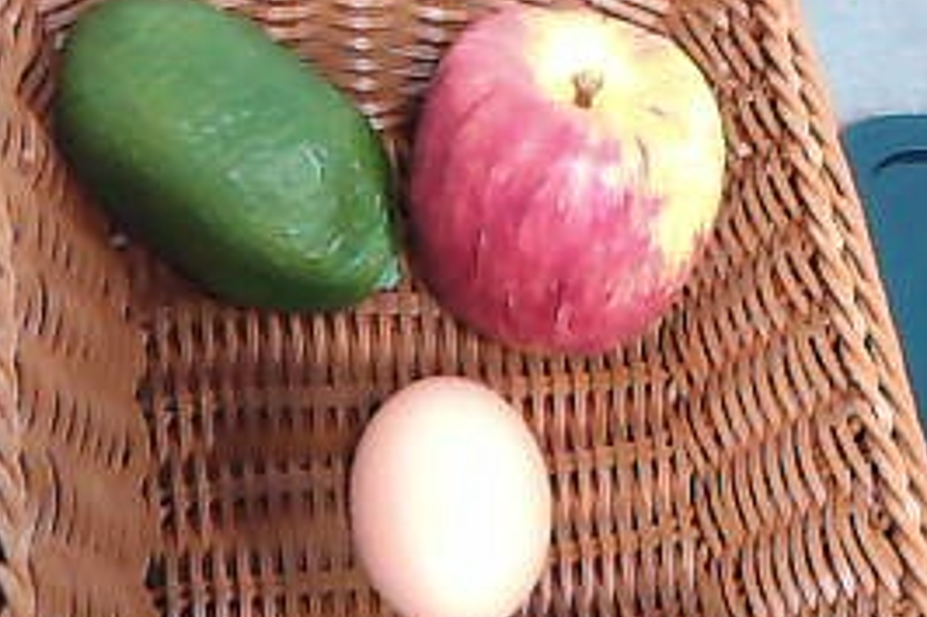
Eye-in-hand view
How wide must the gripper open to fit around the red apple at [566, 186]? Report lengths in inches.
I'd put it at 2.6 inches.
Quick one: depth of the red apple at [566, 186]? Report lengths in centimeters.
Somewhere near 32.9 centimeters.
